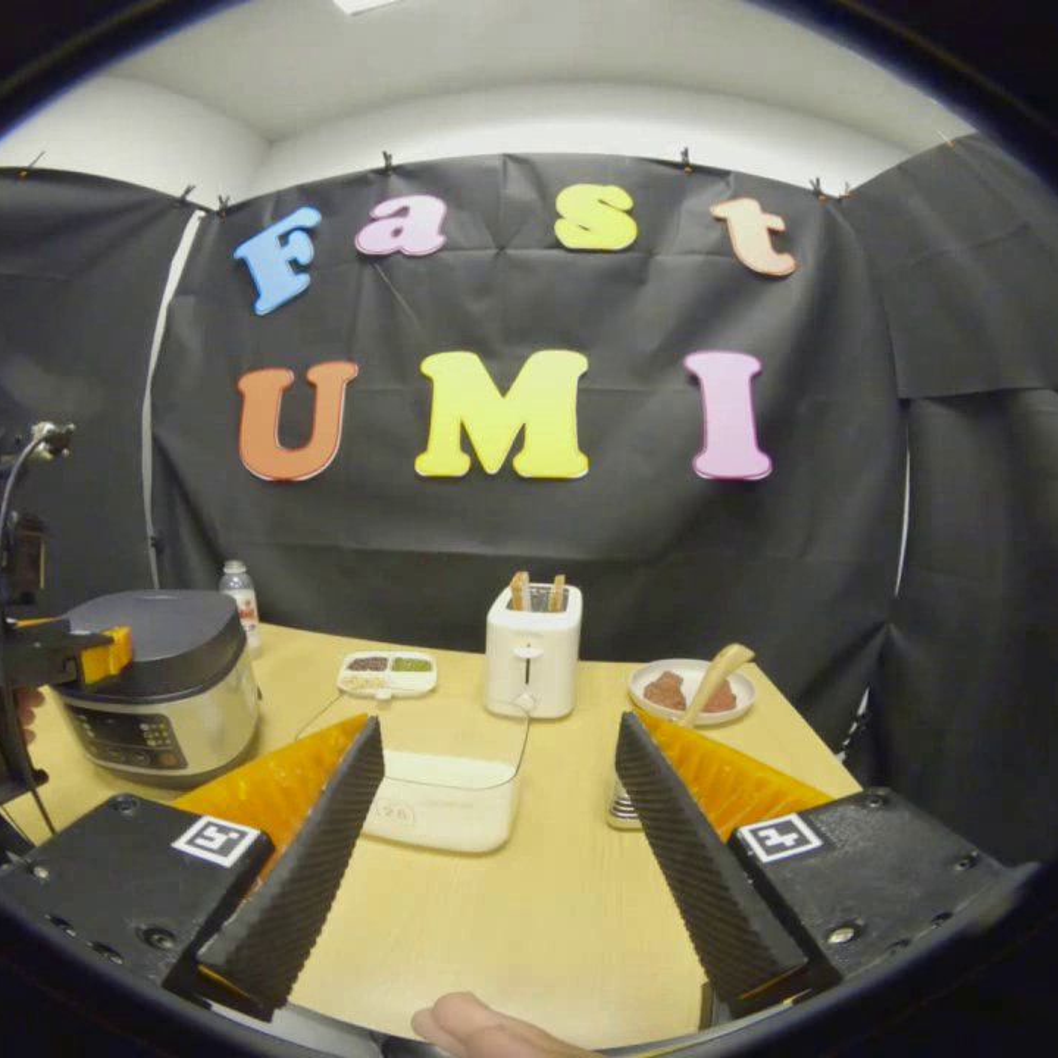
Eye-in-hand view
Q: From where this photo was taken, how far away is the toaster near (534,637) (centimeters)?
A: 59.9 cm.
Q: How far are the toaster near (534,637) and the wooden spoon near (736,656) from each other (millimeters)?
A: 266 mm.
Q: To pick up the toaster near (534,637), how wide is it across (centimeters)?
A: 12.3 cm.
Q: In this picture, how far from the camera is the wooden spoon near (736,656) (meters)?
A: 0.417 m.
